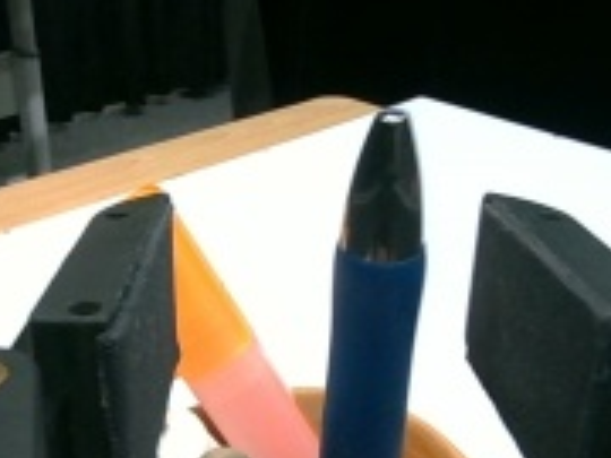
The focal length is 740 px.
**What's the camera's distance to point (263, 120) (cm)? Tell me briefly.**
That's 63.3 cm.

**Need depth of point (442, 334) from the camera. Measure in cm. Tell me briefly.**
That's 33.3 cm.

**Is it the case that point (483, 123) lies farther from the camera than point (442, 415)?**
yes

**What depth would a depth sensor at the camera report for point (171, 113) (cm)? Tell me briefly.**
Around 259.5 cm.

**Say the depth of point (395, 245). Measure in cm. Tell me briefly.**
Point (395, 245) sits about 8.4 cm away.

